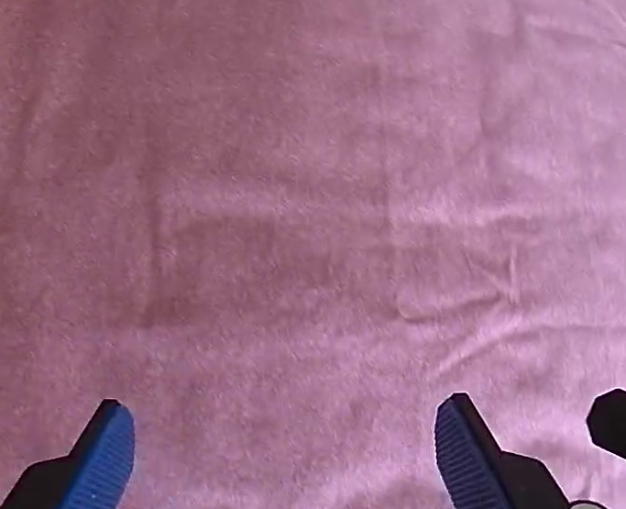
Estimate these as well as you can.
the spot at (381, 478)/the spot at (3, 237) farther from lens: the spot at (381, 478)
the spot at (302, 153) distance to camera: 12 inches
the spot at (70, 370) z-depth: 9 inches
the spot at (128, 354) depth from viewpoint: 10 inches
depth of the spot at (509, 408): 13 inches
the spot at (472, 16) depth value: 15 inches
